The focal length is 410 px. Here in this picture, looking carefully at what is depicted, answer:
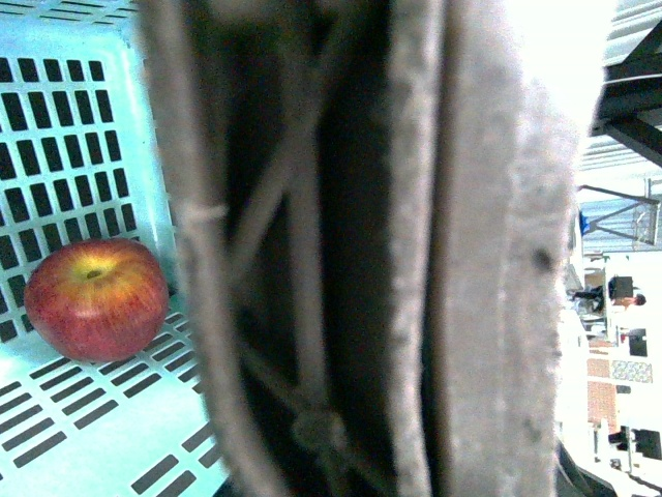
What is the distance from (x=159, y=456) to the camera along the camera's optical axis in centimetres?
21.2

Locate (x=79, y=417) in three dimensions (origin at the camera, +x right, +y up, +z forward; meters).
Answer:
(-0.139, -0.091, 0.226)

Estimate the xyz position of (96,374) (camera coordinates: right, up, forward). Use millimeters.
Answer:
(-146, -75, 255)

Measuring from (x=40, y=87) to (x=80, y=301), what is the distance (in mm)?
130

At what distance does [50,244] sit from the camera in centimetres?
26.4

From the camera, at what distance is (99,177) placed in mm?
279

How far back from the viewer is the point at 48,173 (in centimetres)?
25.0

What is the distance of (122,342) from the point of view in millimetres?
242

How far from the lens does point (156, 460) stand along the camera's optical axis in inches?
8.25

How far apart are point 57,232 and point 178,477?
0.174 meters

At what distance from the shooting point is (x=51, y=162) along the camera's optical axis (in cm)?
25.6

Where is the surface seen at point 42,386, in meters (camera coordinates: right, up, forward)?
(-0.169, -0.078, 0.240)

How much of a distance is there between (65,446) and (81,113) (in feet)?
0.651

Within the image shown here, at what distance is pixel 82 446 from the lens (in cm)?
21.3

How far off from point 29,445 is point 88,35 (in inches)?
9.43

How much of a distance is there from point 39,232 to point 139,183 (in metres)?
0.071

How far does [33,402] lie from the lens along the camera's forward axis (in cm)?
23.1

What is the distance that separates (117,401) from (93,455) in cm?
3.4
